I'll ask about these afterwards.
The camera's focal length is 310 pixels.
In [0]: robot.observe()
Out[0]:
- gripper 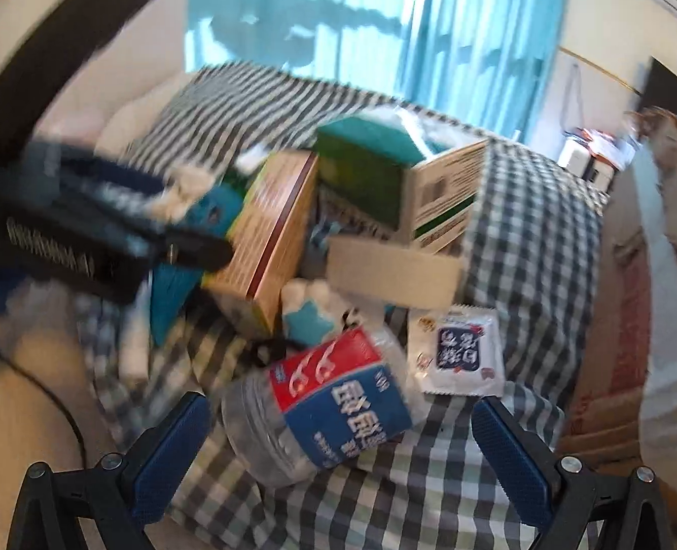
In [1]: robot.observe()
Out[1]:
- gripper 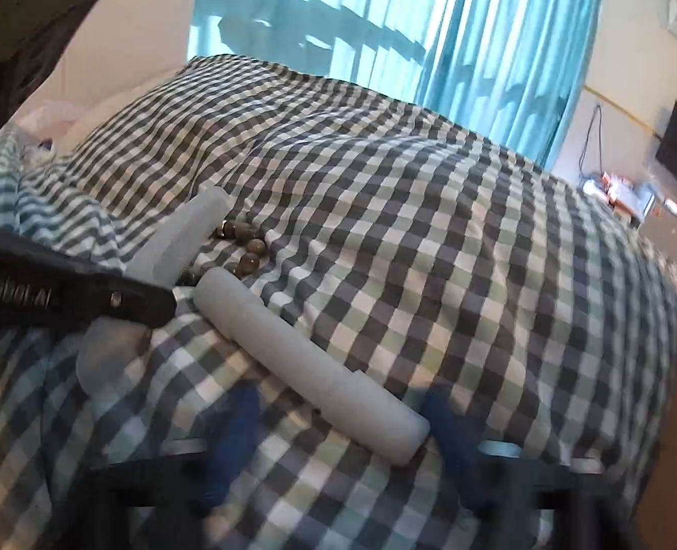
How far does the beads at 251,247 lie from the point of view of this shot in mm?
180
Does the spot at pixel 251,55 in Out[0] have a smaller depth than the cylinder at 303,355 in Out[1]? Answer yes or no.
No
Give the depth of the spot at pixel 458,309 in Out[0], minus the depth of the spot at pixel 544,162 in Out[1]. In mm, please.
-1335
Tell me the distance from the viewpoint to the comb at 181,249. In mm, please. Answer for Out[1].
130
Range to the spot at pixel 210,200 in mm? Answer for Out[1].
143
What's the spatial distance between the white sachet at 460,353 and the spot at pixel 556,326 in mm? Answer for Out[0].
90
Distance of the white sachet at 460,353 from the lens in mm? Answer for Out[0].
184
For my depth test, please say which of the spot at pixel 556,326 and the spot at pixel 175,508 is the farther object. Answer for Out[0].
spot at pixel 556,326
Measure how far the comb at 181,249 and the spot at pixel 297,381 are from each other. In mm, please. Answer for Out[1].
79
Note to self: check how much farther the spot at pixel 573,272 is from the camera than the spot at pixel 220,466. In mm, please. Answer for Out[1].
65
